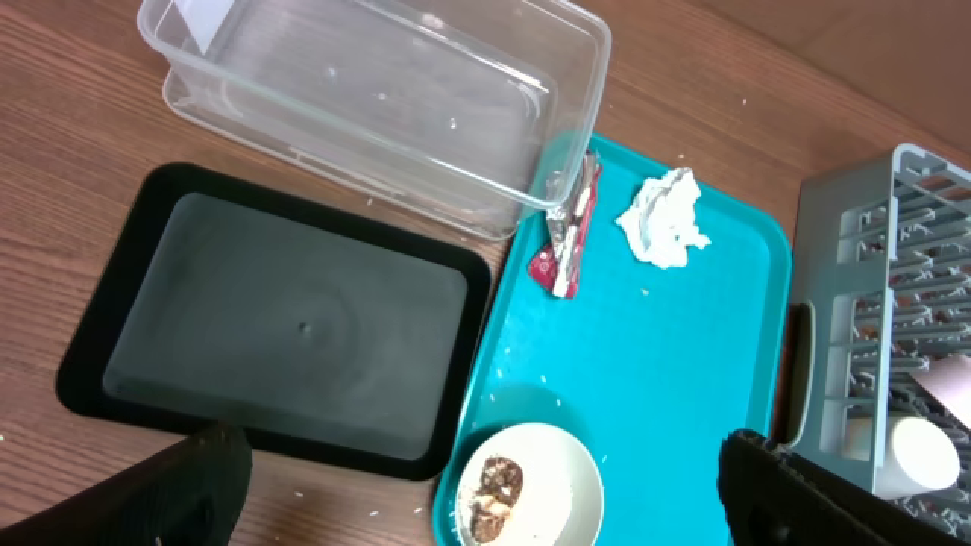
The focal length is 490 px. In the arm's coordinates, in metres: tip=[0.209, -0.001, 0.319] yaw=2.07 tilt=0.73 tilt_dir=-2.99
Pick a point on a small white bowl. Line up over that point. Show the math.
Small white bowl: at (551, 455)
Spot straight below the gripper: (367, 397)
Error right in the image ≈ 0.151 m
Error up in the image ≈ -0.047 m
Image right, in the arm's axes = (cos(yaw), sin(yaw)) = (cos(2.07), sin(2.07)) = (-0.479, 0.878)
Image up, in the arm's axes = (-sin(yaw), cos(yaw)) = (-0.878, -0.479)
Move = error right · image right + error up · image up = 0.151 · (-0.479, 0.878) + (-0.047) · (-0.878, -0.479) = (-0.031, 0.155) m
Target = tip + move = (0.209, -0.001) + (-0.031, 0.155) = (0.178, 0.154) m
Length of the move = √((-0.031)² + 0.155²) = 0.158 m
Already lined up (within 0.02 m)? 0.158 ≥ 0.02, so no
